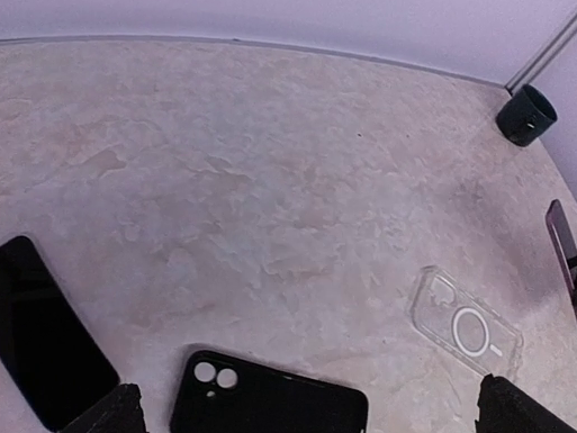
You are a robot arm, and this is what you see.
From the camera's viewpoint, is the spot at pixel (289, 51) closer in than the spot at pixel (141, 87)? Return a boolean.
False
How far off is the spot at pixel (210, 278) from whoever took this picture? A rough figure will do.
Roughly 33 cm
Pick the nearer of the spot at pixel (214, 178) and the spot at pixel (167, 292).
The spot at pixel (167, 292)
